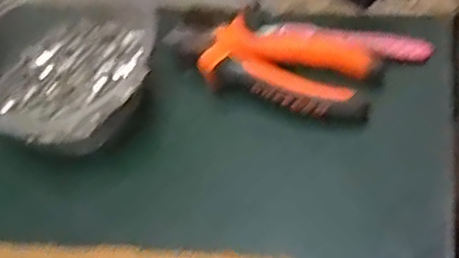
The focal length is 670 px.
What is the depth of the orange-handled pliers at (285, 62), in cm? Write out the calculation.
Edge pixels: (168, 33), (372, 78)
True size across the view ≈ 14.6 cm
Apparent size = √((372 - 168)² + (78 - 33)²) = 209 px
Distance from the camera = focal length × true size / apparent size = 670 × 14.6 / 209 = 46.8 cm
